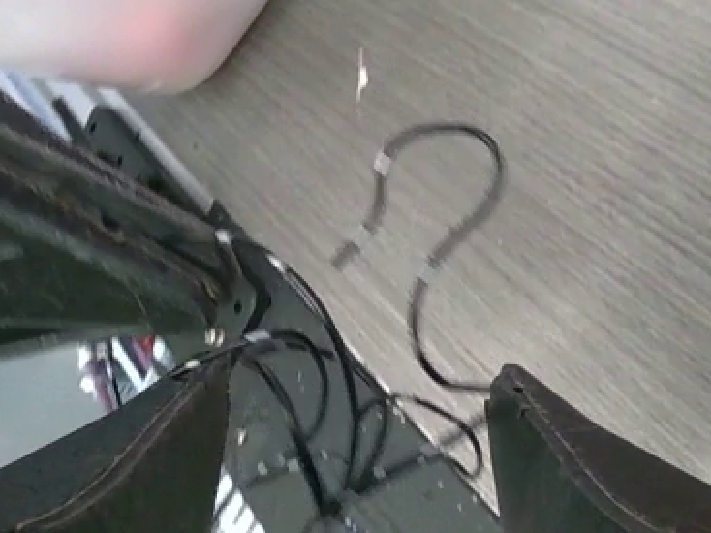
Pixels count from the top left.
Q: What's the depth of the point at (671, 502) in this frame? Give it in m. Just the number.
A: 0.079
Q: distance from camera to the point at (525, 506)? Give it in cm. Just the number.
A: 11.4
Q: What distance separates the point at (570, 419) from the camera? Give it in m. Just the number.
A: 0.110
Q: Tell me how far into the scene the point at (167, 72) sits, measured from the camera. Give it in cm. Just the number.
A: 37.8
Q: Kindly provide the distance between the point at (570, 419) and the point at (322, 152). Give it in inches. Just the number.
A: 10.3
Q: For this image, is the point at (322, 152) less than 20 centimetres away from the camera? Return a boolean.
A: false
